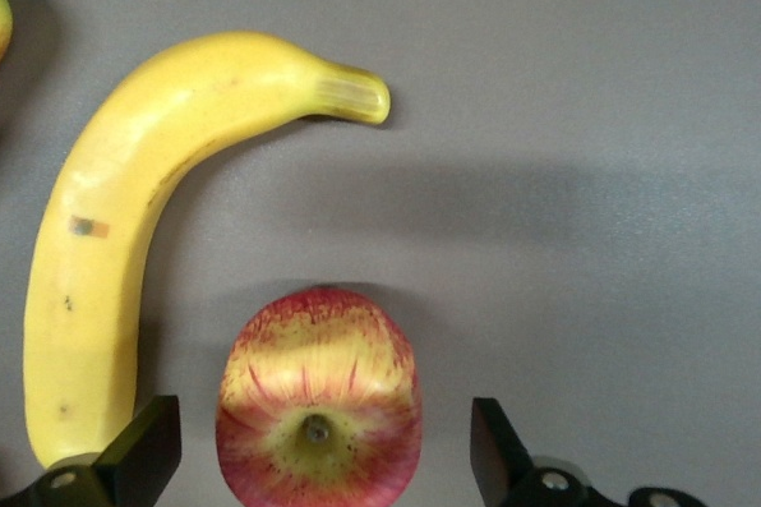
Q: The yellow banana at (135, 221) - up or down from the gripper's centerline in the wrist image?
A: up
Q: How far do the fingertips need to slide left or right to match up with the apple at (318, 431)? Use centimetres. Just the number. Use signs: + is right.
A: -0.1
Q: How much farther forward along the approach axis is the yellow banana at (135, 221) than the fingertips? Use centimetres. Just the number.
A: 0.9
Q: left or right of the gripper, the yellow banana at (135, 221)?
A: left
